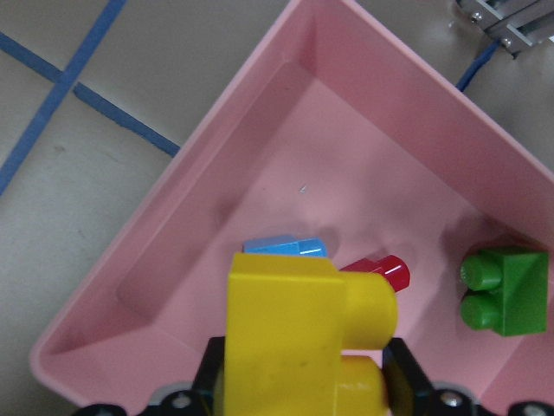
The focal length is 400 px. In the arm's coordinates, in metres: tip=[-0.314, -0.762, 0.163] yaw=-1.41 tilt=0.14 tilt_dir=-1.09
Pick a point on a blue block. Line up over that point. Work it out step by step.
Blue block: pixel (281, 244)
Where the gripper would land: (310, 353)
Error right in the image ≈ 0.005 m, after correcting for the viewing angle (in raw pixels, the point is left of the landing spot)
Error up in the image ≈ 0.026 m
Image right, in the arm's axes = (cos(yaw), sin(yaw)) = (cos(-1.41), sin(-1.41)) = (0.160, -0.987)
Image up, in the arm's axes = (-sin(yaw), cos(yaw)) = (0.987, 0.160)
Move = error right × image right + error up × image up = 0.005 × (0.160, -0.987) + 0.026 × (0.987, 0.160) = (0.026, -0.001) m
Target = tip + move = (-0.314, -0.762) + (0.026, -0.001) = (-0.288, -0.763) m
Length of the move = √(0.026² + (-0.001)²) = 0.026 m
Already lined up (within 0.02 m)? 0.026 ≥ 0.02, so no
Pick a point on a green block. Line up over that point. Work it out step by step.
Green block: pixel (505, 302)
Where the gripper would land: (310, 353)
Error right in the image ≈ 0.174 m
Error up in the image ≈ -0.025 m, after correcting for the viewing angle (in raw pixels, the point is above the landing spot)
Image right, in the arm's axes = (cos(yaw), sin(yaw)) = (cos(-1.41), sin(-1.41)) = (0.160, -0.987)
Image up, in the arm's axes = (-sin(yaw), cos(yaw)) = (0.987, 0.160)
Move = error right × image right + error up × image up = 0.174 × (0.160, -0.987) + (-0.025) × (0.987, 0.160) = (0.003, -0.176) m
Target = tip + move = (-0.314, -0.762) + (0.003, -0.176) = (-0.311, -0.938) m
Length of the move = √(0.003² + (-0.176)²) = 0.176 m
Already lined up (within 0.02 m)? 0.176 ≥ 0.02, so no
